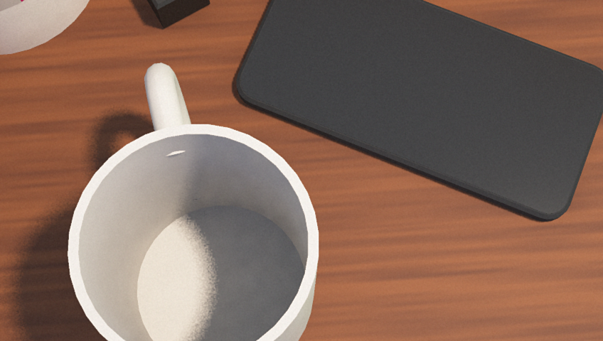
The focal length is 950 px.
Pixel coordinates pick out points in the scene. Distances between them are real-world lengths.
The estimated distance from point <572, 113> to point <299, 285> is 13.3 centimetres.
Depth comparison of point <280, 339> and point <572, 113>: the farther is point <572, 113>.
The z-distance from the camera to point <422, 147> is 38.6 centimetres.
